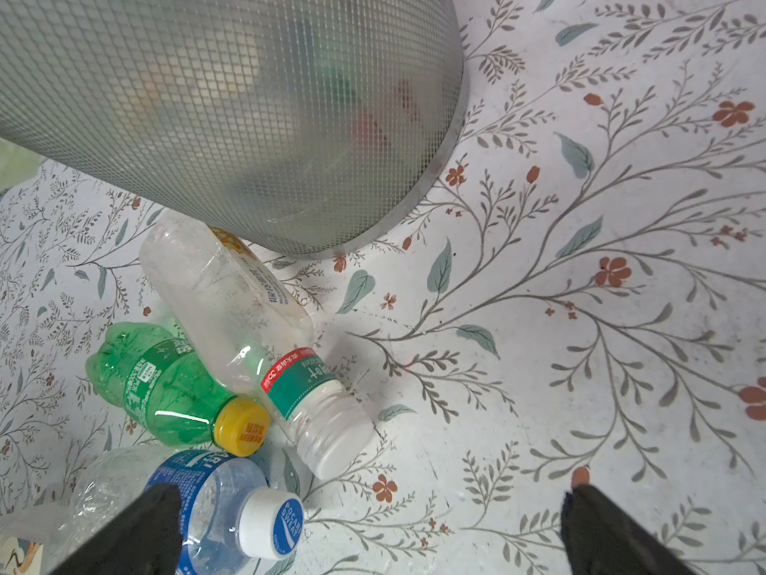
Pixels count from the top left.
Query: If the camera image is displayed rotated a half-turn, which side, right or left, would the green bottle @ 146,372 be on relative to the white cap @ 269,526?
Result: right
Query: Going sideways from the left border of the picture to the green bottle @ 146,372, would the path cross the white cap @ 269,526's horizontal position?
Result: no
